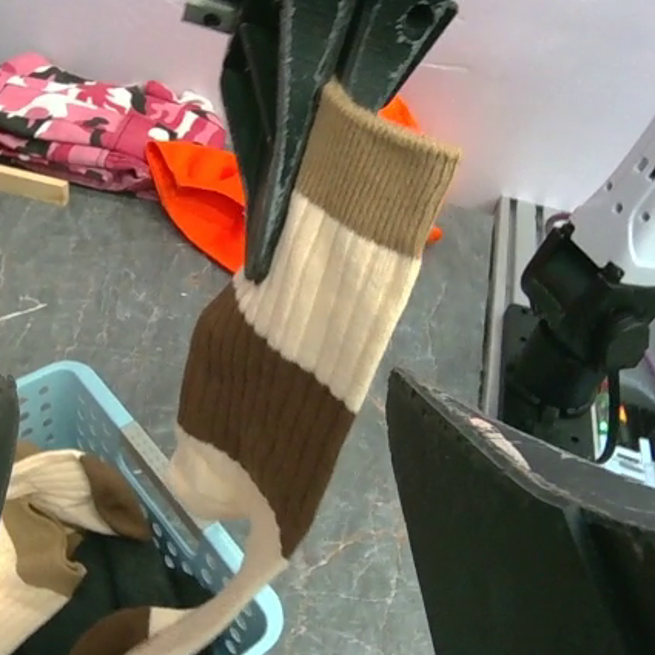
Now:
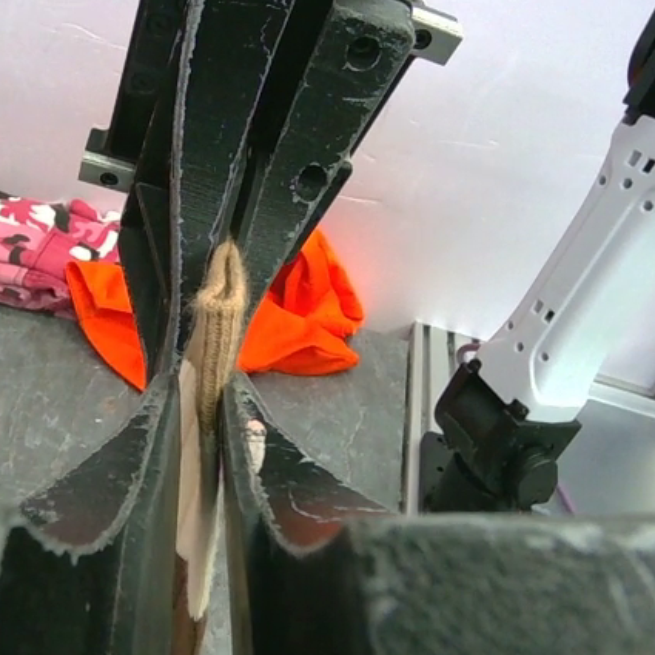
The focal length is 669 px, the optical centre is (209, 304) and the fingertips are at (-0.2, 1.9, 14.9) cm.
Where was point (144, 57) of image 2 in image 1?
out of view
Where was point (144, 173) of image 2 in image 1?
[249, 13]
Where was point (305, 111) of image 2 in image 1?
out of view
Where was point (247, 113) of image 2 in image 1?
out of view
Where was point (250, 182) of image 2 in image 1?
[357, 21]
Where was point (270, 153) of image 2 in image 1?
out of view
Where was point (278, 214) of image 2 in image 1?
[382, 54]
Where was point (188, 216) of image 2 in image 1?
[297, 55]
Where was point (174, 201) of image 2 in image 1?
[284, 40]
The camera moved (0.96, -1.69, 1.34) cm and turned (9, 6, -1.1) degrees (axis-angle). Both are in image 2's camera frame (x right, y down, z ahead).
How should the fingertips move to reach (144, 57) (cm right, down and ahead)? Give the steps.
Same point in image 1: out of view, so can't triangulate
Depth ~ 17.3 cm
Right of the camera = (x - centre x) * depth / focal length = (144 - 209) * 17.3 / 669 = -1.7 cm
Down from the camera = (y - centre y) * depth / focal length = (57 - 304) * 17.3 / 669 = -6.4 cm
From the fingertips = (right, down, depth) - fingertips = (-1.7, -6.4, 17.3) - (-0.2, 1.9, 14.9) = (-1.5, -8.3, 2.4) cm
Is that point where the fingertips would close? no
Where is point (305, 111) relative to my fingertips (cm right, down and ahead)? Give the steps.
Same point in image 1: out of view, so can't triangulate
Depth ~ 16.0 cm
Right of the camera = (x - centre x) * depth / focal length = (305 - 209) * 16.0 / 669 = 2.3 cm
Down from the camera = (y - centre y) * depth / focal length = (111 - 304) * 16.0 / 669 = -4.6 cm
From the fingertips = (right, down, depth) - fingertips = (2.3, -4.6, 16.0) - (-0.2, 1.9, 14.9) = (2.5, -6.5, 1.1) cm
Is that point where the fingertips would close? no
